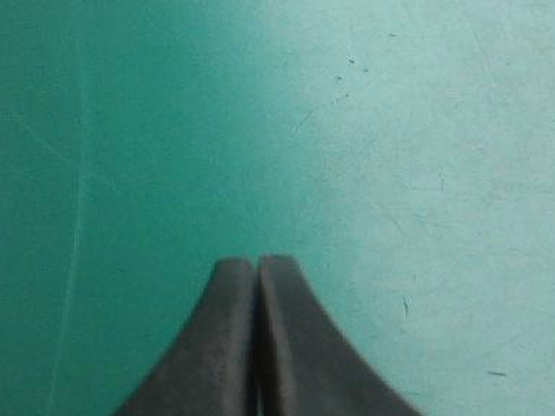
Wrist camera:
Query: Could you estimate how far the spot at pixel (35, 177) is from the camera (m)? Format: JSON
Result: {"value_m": 0.43}
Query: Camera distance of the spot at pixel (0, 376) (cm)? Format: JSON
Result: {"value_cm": 40}
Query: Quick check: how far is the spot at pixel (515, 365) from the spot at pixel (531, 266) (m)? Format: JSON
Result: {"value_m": 0.05}
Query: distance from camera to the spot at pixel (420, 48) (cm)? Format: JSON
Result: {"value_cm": 43}
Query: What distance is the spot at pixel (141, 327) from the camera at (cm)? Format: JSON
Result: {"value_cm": 39}
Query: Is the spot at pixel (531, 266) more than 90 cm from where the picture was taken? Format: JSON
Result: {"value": false}
